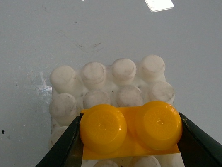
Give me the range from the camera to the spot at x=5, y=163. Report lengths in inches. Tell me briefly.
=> The spot at x=5, y=163 is at a depth of 6.1 in.
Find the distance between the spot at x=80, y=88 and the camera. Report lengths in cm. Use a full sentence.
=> Measured from the camera, the spot at x=80, y=88 is 16.9 cm away.
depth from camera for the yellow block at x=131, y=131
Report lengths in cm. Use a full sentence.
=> Relative to the camera, the yellow block at x=131, y=131 sits at a depth of 9.4 cm.
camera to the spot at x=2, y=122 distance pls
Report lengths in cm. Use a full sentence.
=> From the viewpoint of this photo, the spot at x=2, y=122 is 17.2 cm away.
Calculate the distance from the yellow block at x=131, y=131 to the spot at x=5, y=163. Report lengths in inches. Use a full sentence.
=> The vector from the yellow block at x=131, y=131 to the spot at x=5, y=163 has a length of 5.3 in.
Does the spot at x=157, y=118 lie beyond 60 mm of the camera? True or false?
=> true
